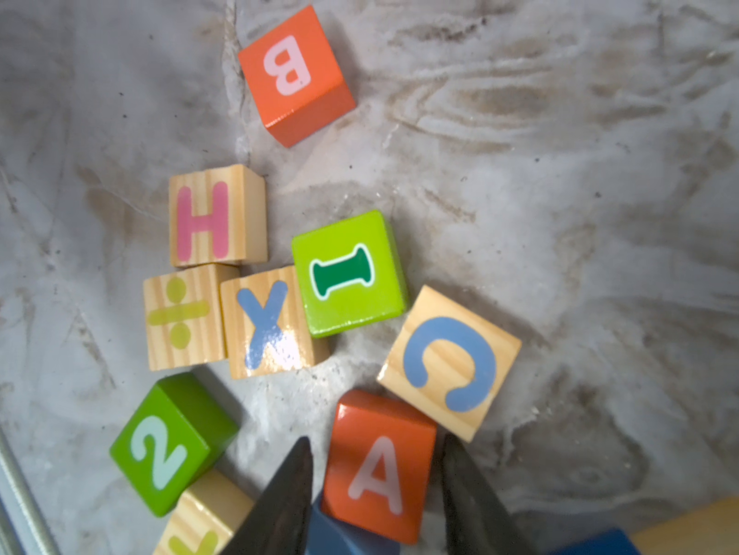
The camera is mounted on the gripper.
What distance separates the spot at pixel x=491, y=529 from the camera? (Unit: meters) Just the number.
0.061
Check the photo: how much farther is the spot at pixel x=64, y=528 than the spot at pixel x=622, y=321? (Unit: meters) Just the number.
0.041
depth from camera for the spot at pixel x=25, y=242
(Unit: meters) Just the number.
0.144
